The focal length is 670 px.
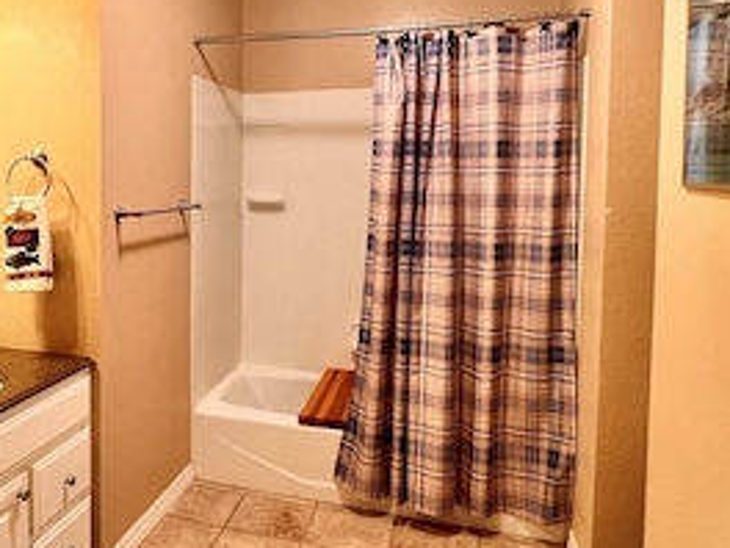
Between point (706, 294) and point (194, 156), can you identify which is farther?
point (194, 156)

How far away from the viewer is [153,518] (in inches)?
105

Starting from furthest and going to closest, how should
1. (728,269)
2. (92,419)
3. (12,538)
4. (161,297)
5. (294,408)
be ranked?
(294,408), (161,297), (92,419), (12,538), (728,269)

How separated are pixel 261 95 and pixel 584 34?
1546mm

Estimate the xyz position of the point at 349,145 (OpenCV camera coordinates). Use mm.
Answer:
(-120, -675, 3563)

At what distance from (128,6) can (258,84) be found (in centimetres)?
140

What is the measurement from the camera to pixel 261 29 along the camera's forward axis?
3465 millimetres

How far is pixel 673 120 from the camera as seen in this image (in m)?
1.63

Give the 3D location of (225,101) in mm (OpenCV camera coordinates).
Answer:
(-712, -870, 3263)

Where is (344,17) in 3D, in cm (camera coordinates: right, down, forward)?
(-13, -130, 341)

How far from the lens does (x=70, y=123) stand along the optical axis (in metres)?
2.02

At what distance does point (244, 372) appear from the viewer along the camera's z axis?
372 cm

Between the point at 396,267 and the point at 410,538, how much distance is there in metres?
1.07

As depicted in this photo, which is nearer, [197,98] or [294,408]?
[197,98]

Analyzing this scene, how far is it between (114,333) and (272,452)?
42.9 inches

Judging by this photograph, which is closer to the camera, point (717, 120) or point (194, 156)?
point (717, 120)

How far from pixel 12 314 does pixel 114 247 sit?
437mm

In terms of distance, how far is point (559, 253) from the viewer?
291 cm

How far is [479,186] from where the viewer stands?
2.94 m

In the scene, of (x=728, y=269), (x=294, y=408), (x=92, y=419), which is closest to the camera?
(x=728, y=269)

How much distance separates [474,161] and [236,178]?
1.25 metres

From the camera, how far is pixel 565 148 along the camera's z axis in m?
2.86

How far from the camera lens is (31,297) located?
6.99ft
